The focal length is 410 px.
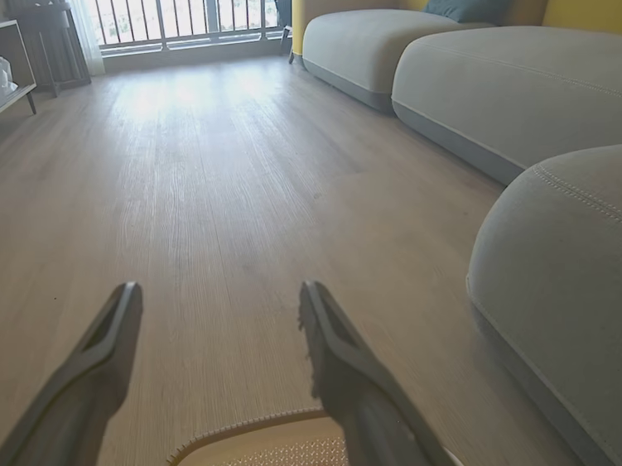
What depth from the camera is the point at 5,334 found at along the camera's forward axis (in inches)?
28.28

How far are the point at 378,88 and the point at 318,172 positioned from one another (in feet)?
2.098

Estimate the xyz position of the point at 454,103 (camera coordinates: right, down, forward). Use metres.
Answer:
(0.433, -0.400, 1.360)

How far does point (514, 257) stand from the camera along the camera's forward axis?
59.3cm

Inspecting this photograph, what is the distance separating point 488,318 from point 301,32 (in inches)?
96.21

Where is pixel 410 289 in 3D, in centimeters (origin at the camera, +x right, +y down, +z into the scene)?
(20.0, 11.7, 88.7)

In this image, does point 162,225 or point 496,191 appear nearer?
point 162,225

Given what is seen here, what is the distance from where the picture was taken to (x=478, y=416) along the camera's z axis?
0.641m

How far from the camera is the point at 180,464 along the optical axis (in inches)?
15.47

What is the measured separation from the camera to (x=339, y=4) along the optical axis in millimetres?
2531

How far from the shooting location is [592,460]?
517mm

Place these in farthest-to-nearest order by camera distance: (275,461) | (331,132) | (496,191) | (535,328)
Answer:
(331,132)
(496,191)
(535,328)
(275,461)

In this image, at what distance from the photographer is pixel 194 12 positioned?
3.187 meters

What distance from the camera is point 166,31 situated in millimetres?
3174

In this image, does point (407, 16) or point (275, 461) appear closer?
point (275, 461)

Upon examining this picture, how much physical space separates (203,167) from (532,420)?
45.76 inches

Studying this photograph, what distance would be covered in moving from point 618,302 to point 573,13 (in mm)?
1524

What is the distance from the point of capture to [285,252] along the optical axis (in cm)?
97.9

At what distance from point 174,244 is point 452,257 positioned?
664 millimetres

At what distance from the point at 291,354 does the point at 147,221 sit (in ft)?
2.039

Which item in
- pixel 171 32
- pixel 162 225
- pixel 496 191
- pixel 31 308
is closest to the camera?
pixel 31 308

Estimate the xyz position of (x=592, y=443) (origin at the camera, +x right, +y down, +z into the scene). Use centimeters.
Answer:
(32.0, 24.1, 50.7)
